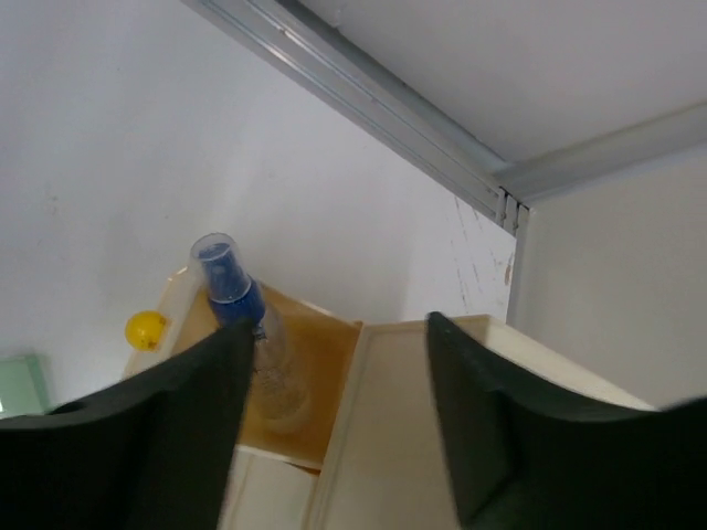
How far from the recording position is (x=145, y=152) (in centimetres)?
32.7

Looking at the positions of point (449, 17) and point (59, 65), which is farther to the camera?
point (449, 17)

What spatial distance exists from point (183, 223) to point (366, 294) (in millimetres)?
182

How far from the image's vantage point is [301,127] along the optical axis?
414 millimetres

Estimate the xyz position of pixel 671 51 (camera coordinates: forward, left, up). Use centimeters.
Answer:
(45.6, -33.3, 22.9)

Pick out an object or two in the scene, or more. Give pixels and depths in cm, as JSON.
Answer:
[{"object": "blue cap", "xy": [232, 289], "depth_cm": 18.6}]

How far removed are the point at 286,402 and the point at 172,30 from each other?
1.040 ft

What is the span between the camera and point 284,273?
382mm

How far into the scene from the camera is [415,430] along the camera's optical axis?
0.552 feet

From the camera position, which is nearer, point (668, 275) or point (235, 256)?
point (235, 256)

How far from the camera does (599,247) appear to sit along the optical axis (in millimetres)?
532

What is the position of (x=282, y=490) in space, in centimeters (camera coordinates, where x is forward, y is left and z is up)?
(22.2, 3.8, -11.4)

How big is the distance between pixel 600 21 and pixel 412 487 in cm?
49.4

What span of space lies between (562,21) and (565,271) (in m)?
0.287

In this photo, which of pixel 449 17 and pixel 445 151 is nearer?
pixel 449 17

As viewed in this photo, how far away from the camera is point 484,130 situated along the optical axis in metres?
0.650

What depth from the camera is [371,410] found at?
7.65 inches

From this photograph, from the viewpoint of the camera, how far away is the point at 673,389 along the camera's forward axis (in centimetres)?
41.1
